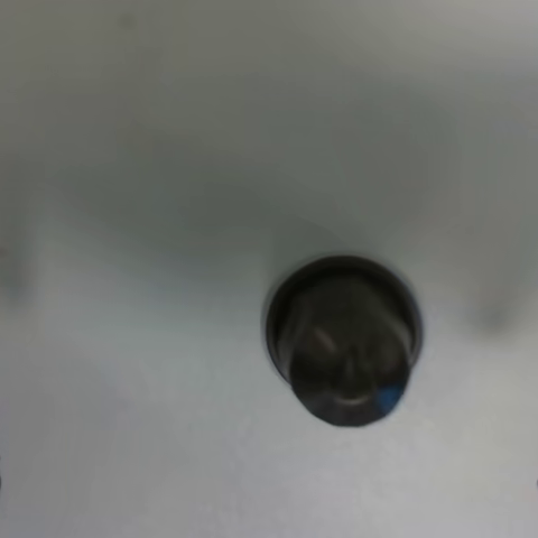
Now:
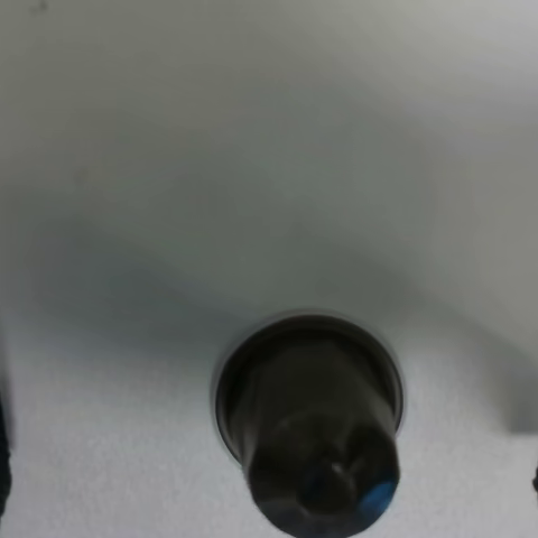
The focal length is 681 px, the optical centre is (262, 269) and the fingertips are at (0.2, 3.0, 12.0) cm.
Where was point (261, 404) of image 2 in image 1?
[300, 321]
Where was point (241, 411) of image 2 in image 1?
[285, 333]
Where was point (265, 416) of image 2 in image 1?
[301, 328]
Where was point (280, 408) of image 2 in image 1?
[313, 319]
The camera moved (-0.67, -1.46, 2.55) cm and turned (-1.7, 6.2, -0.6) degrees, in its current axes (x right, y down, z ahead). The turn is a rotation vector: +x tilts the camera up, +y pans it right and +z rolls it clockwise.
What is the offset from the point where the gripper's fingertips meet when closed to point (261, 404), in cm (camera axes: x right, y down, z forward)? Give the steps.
Same point in image 1: (300, 321)
Lens distortion: small
Without the rotation = (300, 321) rotated by (1.7, -6.2, 0.6) degrees = (226, 301)
Disparity in y = 301 - 404 = -103 px
Pixels from centre = 301 - 269 = 32 px
Depth = (focal length × move down - pixels from centre × move ahead) / disparity = (681 × (-1.46) - 32 × 2.55) / (-103) = (-994.26 - 81.6) / (-103) = -1075.86 / (-103) = 10.4 cm
Right of the camera = (x - centre x) × depth / focal length = (261 - 262) × 10.4 / 681 = 0.0 cm
Down from the camera = (y - centre y) × depth / focal length = (404 - 269) × 10.4 / 681 = 2.1 cm
Offset = (right, down, depth) - fingertips = (0.0, 2.1, 10.4) - (0.2, 3.0, 12.0) = (-0.2, -0.9, -1.6) cm
If I closed now, would that point be between the fingertips? maybe
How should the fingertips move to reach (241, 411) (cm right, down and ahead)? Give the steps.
Same point in image 1: (285, 333)
Lens distortion: small
Without the rotation = (285, 333) rotated by (1.7, -6.2, 0.6) degrees = (211, 313)
Disparity in y = 313 - 411 = -98 px
Pixels from centre = 313 - 269 = 44 px
Depth = (focal length × move down - pixels from centre × move ahead) / disparity = (681 × (-1.46) - 44 × 2.55) / (-98) = (-994.26 - 112.2) / (-98) = -1106.46 / (-98) = 11.3 cm
Right of the camera = (x - centre x) × depth / focal length = (241 - 262) × 11.3 / 681 = -0.3 cm
Down from the camera = (y - centre y) × depth / focal length = (411 - 269) × 11.3 / 681 = 2.4 cm
Offset = (right, down, depth) - fingertips = (-0.3, 2.4, 11.3) - (0.2, 3.0, 12.0) = (-0.5, -0.6, -0.7) cm
If I closed now, would that point be between the fingertips? yes
